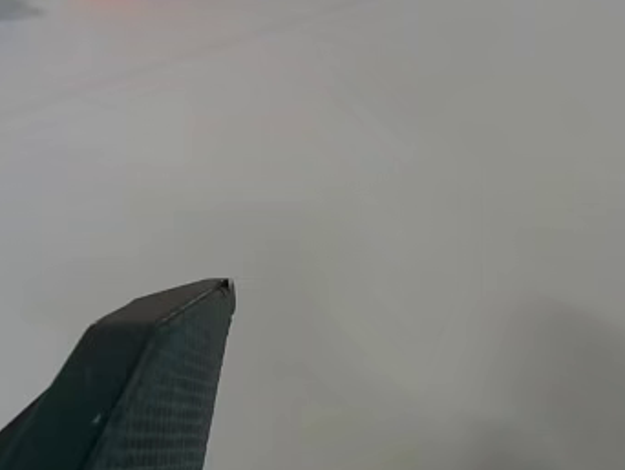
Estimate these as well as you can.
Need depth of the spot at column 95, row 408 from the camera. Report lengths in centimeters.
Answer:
6.6 centimeters
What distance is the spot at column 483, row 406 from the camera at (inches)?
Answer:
4.8 inches
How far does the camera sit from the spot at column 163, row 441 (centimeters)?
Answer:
7.6 centimeters
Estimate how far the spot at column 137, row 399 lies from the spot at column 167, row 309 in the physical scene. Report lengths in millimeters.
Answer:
15 millimeters
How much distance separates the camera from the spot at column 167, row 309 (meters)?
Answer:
0.083 meters
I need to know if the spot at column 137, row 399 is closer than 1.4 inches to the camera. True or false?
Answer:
false
